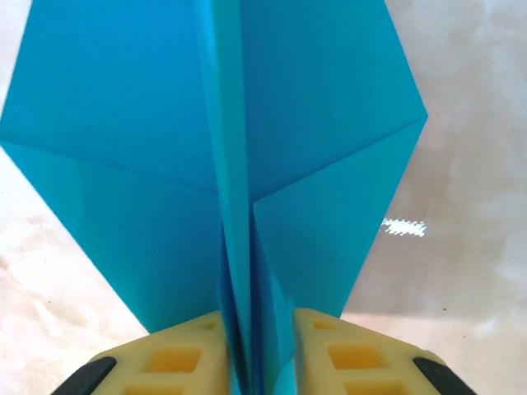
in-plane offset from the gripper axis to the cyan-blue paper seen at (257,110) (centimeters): left by 0.2, up by 5.7
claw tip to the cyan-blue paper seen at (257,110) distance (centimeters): 5.9
